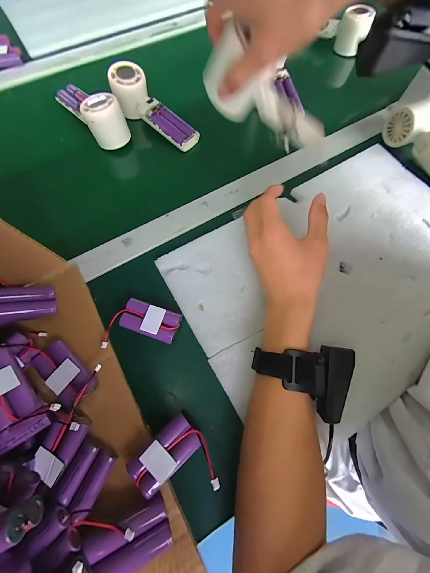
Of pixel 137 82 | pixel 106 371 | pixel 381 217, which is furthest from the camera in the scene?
pixel 137 82

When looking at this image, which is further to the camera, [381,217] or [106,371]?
[381,217]

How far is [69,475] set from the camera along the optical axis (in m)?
0.214

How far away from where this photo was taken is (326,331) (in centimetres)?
28.4

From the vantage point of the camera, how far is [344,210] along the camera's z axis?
336 millimetres

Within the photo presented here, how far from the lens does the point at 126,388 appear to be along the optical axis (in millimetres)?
259

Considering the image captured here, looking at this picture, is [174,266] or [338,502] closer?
[174,266]

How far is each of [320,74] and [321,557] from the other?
0.744 metres

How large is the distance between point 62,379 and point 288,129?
0.363 metres

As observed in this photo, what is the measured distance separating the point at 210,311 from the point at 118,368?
12.3 cm

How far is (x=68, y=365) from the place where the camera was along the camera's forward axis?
0.796 ft

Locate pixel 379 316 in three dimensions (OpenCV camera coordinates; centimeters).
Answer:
(20.0, 3.6, 28.5)

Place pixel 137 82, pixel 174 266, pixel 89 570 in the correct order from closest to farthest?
1. pixel 89 570
2. pixel 174 266
3. pixel 137 82

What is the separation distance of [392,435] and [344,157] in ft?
1.234

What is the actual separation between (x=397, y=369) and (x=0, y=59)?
0.801m

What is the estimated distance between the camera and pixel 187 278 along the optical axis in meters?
0.293

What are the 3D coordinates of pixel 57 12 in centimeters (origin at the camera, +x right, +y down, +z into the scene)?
(-32.8, -57.3, 48.9)

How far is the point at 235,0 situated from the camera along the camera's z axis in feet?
0.623

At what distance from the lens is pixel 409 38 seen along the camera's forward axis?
0.197m

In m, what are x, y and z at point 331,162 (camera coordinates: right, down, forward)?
(0.180, -0.191, 0.362)

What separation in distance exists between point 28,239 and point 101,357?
0.141 m

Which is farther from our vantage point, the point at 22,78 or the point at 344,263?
the point at 22,78

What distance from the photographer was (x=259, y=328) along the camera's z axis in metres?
0.270
